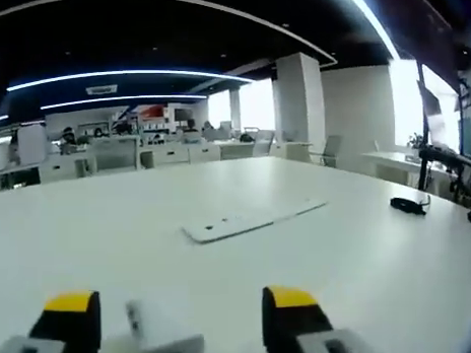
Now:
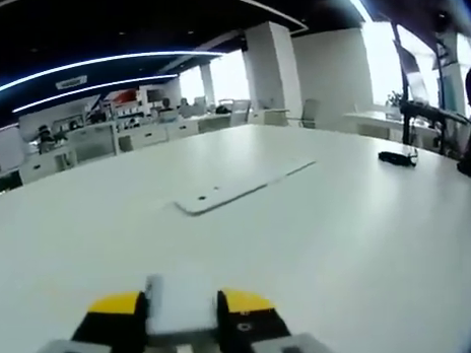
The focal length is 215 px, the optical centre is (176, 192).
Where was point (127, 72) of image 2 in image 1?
[158, 87]
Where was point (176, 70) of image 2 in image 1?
[205, 92]
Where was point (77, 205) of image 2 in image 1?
[89, 215]
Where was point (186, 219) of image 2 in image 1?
[191, 247]
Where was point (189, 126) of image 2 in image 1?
[211, 150]
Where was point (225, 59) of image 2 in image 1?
[255, 86]
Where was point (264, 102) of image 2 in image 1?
[288, 134]
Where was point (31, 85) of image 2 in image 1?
[62, 86]
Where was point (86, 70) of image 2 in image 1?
[118, 80]
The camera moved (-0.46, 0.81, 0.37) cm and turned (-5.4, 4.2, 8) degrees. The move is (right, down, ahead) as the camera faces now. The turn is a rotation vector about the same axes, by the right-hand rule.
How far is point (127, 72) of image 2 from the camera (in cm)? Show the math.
Match in image 1: (158, 87)
Lens distortion: too large to triangulate
Estimated depth ≈ 534.8 cm
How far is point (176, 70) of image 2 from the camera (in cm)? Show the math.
Match in image 1: (205, 92)
Lens distortion: too large to triangulate
Estimated depth ≈ 571.9 cm
